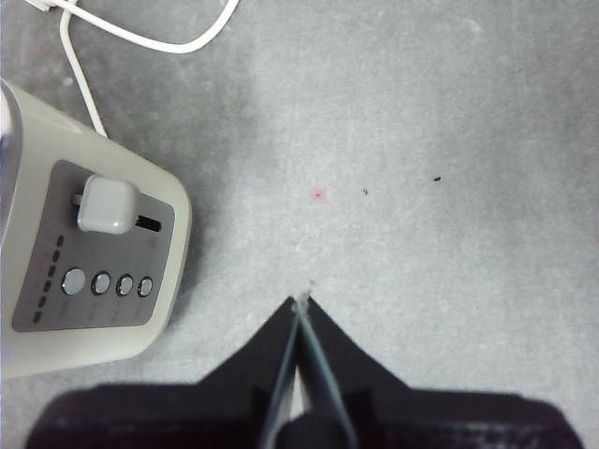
Operator: I need to line up with the button at (73, 281). How far sideways? In cm, please.
Robot: left by 12.1 centimetres
Operator: What's the depth to the button at (73, 281)? In cm, please.
Robot: 22.0 centimetres
